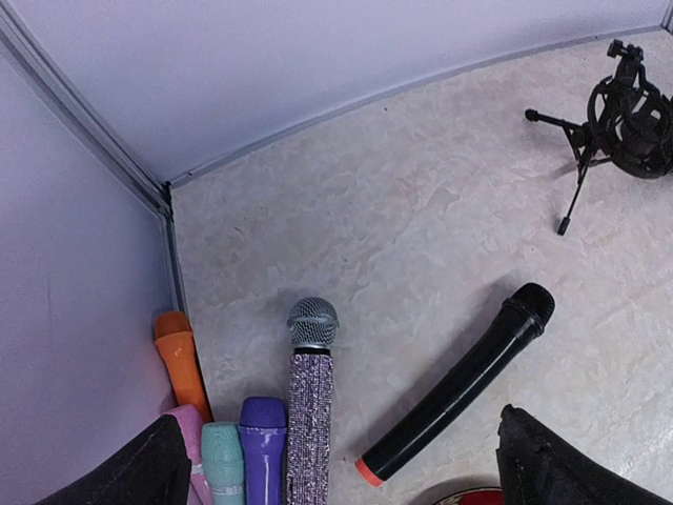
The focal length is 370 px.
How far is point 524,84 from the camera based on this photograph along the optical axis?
481 mm

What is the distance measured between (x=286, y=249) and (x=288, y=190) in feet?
0.272

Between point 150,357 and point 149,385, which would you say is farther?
point 150,357

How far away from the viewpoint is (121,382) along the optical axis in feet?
0.984

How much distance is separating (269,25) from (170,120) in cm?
18.2

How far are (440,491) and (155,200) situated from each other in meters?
0.534

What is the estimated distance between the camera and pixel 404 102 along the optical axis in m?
0.499

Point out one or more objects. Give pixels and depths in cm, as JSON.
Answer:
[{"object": "glittery purple microphone", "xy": [311, 410], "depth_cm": 31.3}, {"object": "small black tripod stand", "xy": [620, 116], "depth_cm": 22.5}, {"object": "black microphone", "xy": [463, 384], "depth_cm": 30.1}]

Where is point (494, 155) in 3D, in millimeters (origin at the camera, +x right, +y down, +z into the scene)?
(201, -125, 435)

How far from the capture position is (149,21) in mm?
319

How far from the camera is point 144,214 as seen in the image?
0.498 metres

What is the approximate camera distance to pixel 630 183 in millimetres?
383

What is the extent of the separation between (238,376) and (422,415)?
0.645 ft

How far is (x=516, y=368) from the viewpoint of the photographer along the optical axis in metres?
0.327

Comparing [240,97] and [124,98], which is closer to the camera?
[124,98]

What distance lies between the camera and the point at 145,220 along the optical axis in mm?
493

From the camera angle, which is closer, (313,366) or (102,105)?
(313,366)

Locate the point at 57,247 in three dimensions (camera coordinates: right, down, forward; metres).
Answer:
(-0.264, -0.005, 0.281)
